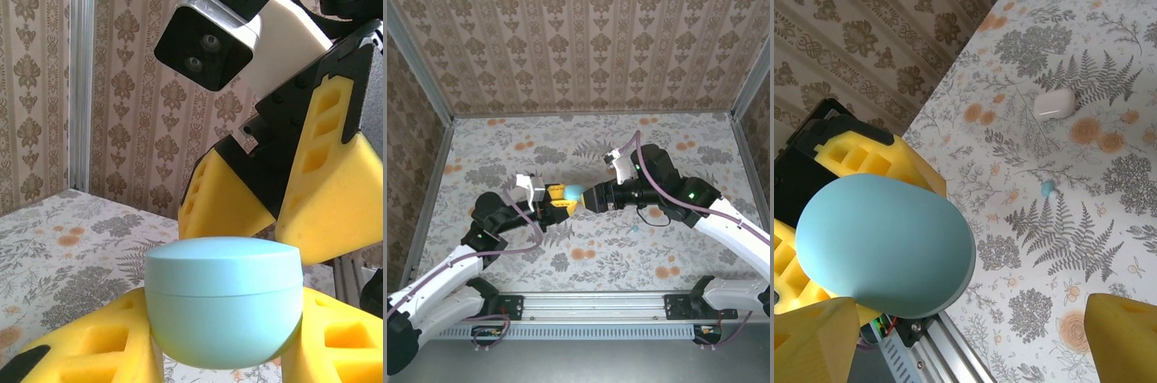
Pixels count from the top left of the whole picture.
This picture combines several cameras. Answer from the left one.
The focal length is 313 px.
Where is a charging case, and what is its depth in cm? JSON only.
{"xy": [224, 300], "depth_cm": 6.2}
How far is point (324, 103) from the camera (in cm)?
11.0
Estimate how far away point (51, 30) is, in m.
0.703
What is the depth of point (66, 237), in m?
0.632
